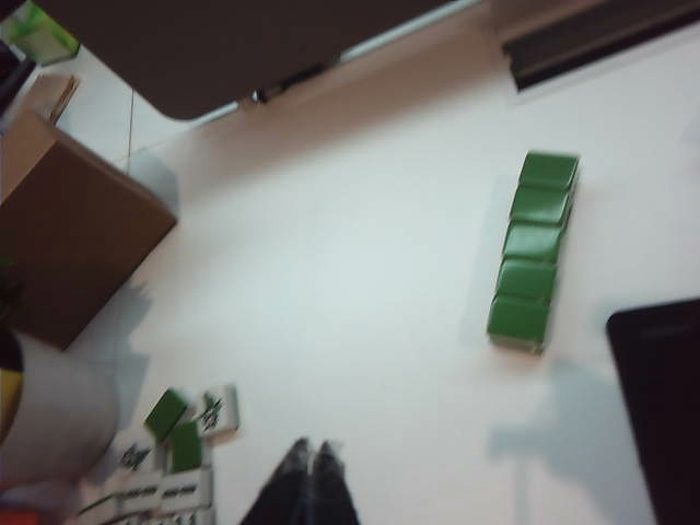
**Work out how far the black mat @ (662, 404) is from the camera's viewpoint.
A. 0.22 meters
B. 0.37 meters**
B

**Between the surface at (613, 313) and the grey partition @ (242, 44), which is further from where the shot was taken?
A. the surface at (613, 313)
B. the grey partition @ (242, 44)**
B

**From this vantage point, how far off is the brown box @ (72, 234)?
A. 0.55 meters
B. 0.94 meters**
A

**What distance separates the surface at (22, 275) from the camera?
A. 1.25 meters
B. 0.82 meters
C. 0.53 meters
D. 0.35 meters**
C

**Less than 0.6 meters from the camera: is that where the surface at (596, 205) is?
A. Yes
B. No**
A

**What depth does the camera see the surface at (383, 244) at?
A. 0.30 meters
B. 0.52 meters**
B

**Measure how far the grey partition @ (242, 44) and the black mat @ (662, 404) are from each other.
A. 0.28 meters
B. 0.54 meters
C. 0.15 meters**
B

